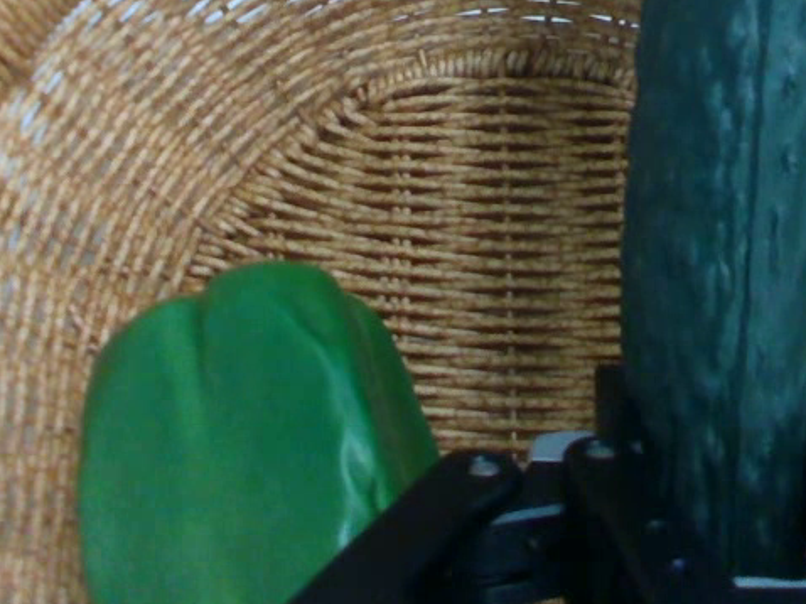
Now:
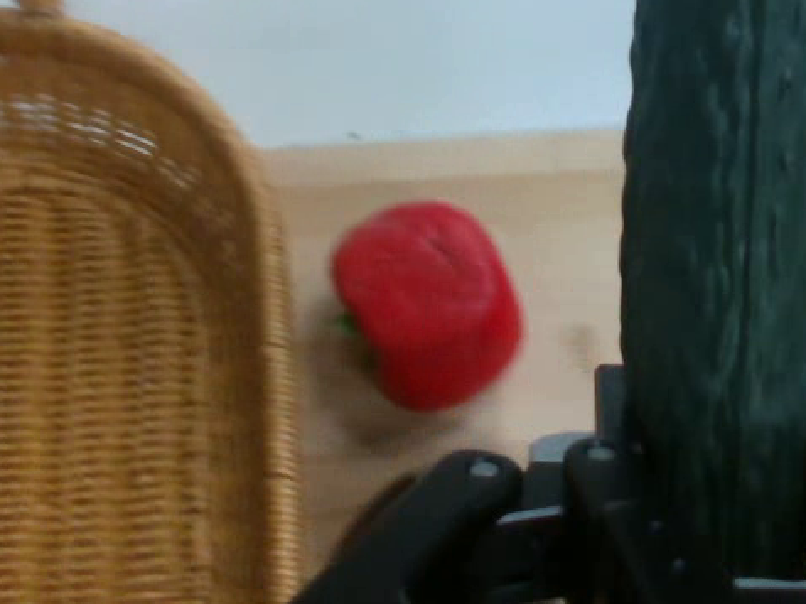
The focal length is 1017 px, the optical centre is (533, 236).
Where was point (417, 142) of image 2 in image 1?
out of view
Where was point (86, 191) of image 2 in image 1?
[625, 70]
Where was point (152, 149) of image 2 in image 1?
hidden
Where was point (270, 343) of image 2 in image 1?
out of view
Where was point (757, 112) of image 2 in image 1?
moved
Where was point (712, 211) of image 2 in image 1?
moved
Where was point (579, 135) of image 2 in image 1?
out of view
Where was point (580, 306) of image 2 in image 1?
out of view
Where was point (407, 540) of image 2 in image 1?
on the gripper
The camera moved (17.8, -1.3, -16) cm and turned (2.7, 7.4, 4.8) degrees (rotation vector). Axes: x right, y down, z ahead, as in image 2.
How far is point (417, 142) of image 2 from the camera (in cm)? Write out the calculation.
Match in image 1: out of view, so can't triangulate
Estimated depth ≈ 46.1 cm
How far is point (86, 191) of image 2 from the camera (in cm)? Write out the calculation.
Match in image 1: (625, 70)
Lens distortion: small
With the camera's turn undone = (625, 70) rotated by (-2.7, -7.4, -4.8) degrees = (481, 118)
Disparity in x = 481 - 86 = 395 px
Pixels from centre = 481 - 533 = -52 px
Depth = (focal length · move right - pixels from centre · move ahead) / disparity = (1017 · 17.8 - (-52) · (-16)) / 395 = (18102.6 - 832) / 395 = 17270.6 / 395 = 43.7 cm
